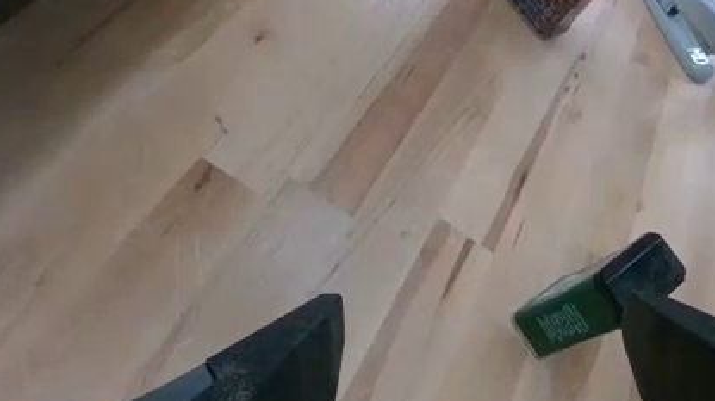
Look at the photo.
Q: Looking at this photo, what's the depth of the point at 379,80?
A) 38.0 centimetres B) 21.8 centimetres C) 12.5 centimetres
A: A) 38.0 centimetres
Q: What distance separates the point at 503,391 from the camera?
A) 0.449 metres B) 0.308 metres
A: B) 0.308 metres
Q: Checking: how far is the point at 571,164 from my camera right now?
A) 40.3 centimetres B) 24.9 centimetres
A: A) 40.3 centimetres
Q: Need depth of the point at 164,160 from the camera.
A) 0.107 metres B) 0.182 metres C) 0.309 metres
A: C) 0.309 metres
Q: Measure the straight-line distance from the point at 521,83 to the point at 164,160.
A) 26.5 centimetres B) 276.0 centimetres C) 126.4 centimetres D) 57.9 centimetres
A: A) 26.5 centimetres
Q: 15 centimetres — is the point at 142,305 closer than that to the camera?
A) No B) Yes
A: A) No
